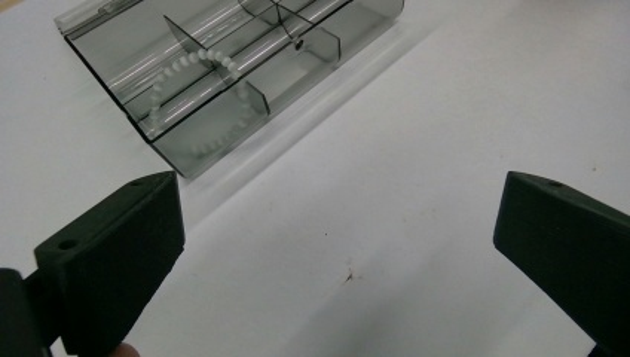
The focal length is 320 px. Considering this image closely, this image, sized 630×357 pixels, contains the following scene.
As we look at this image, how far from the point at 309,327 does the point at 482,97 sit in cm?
16.0

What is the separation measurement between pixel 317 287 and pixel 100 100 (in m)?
0.207

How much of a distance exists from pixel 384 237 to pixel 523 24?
0.179m

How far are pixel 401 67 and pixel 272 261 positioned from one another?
146 millimetres

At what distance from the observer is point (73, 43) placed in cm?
20.3

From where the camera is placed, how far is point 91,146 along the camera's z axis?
211 millimetres

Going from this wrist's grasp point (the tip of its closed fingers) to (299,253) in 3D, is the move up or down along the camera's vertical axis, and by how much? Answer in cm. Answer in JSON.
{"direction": "down", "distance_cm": 2.9}

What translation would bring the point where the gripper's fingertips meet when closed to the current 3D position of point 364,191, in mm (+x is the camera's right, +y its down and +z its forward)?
(17, -1, 57)

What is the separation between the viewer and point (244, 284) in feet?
0.507

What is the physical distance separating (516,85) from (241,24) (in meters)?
0.199

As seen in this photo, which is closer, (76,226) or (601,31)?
(76,226)

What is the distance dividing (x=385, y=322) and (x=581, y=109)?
160 millimetres

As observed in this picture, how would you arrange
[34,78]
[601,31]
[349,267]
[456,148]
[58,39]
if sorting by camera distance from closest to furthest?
[349,267], [456,148], [601,31], [34,78], [58,39]

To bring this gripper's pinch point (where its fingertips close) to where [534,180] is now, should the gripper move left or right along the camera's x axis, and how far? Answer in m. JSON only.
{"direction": "right", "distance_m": 0.046}

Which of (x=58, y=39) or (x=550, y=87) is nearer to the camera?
(x=550, y=87)

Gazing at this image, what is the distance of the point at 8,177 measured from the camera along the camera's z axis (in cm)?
20.6

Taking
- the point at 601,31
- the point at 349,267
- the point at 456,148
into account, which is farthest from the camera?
the point at 601,31

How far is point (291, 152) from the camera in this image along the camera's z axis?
18.9cm

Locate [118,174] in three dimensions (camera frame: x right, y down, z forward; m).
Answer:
(-0.121, -0.002, 0.197)

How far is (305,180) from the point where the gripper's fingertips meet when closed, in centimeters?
6.7

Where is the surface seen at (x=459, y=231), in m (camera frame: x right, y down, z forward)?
(0.069, 0.025, 0.154)

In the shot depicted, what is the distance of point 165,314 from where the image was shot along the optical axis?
0.499 feet

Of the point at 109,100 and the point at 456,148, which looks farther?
the point at 109,100

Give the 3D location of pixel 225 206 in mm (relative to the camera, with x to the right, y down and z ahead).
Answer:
(-49, 15, 176)

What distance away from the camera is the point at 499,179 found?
0.540 ft

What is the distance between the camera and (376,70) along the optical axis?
8.32 inches

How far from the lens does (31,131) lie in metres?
0.225
